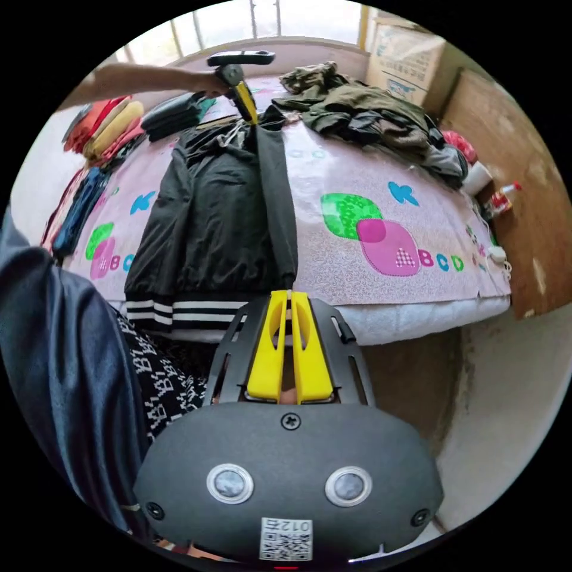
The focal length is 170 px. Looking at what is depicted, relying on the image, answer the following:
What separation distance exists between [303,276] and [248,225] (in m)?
0.148

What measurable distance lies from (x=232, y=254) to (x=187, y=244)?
10.9 cm

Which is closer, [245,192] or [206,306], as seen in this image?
[206,306]

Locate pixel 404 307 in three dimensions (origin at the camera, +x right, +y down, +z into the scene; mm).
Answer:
(234, 31, 276)

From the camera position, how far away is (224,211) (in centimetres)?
32.1

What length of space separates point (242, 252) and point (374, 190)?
371mm

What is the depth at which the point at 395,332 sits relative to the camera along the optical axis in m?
0.276

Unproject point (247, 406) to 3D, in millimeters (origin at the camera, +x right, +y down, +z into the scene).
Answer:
(-13, 39, 48)

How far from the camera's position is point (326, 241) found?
30.8 cm

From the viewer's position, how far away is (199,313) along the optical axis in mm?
265

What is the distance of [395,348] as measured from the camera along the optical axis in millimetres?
1005

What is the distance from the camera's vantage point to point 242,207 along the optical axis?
1.051ft

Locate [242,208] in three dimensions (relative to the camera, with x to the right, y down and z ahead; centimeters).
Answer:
(-8.8, -17.4, 32.0)

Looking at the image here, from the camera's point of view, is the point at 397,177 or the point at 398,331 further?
the point at 397,177

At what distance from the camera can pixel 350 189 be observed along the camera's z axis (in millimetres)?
351

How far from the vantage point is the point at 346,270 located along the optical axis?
0.942 feet

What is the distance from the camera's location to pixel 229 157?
38.0cm

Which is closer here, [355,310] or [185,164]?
[355,310]

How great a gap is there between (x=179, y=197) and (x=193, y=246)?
0.566 feet

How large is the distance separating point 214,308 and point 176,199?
1.010 feet

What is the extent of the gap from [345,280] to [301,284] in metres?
0.078
